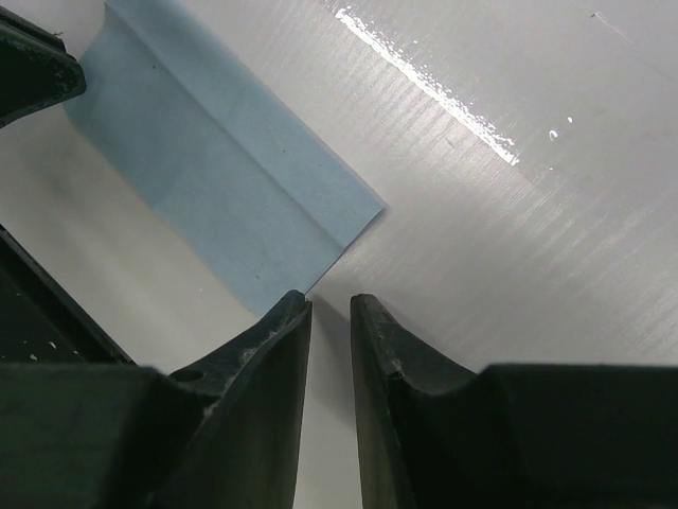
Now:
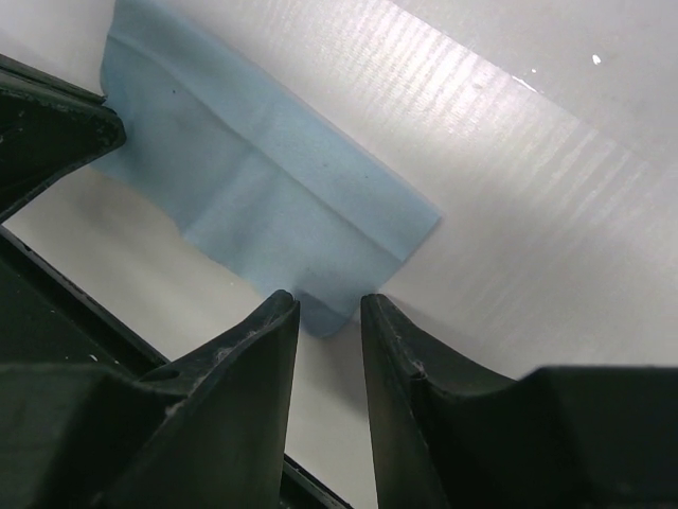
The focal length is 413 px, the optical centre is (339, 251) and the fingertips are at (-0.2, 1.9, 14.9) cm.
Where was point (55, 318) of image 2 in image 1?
[20, 301]
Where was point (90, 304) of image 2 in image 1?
[57, 291]
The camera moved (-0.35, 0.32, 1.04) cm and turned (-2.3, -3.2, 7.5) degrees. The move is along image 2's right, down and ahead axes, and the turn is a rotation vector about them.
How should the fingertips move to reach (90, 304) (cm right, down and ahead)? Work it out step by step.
Match in image 1: (57, 291)
Lens distortion: small
With the camera's turn undone = (57, 291) rotated by (2.3, 3.2, -7.5) degrees = (97, 307)
Disparity in x = 97 - 90 = 7 px, too small to triangulate
Depth ~ 19.1 cm
Right of the camera ~ -11.7 cm
Down from the camera ~ 2.5 cm
Offset = (right, down, depth) - fingertips = (-11.7, 2.5, 19.1) - (-0.2, 1.9, 14.9) = (-11.5, 0.6, 4.2) cm
Between the fingers? no
